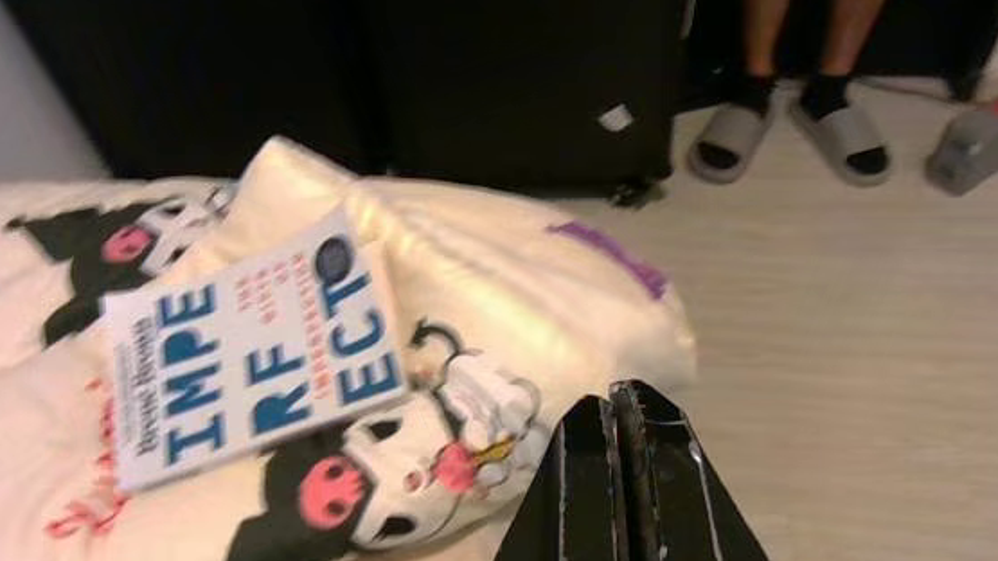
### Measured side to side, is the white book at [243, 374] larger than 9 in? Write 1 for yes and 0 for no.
0

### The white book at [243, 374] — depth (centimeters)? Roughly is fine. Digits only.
46

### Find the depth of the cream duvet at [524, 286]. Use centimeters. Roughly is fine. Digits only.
50

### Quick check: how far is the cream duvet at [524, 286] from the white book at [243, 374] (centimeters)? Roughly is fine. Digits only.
19

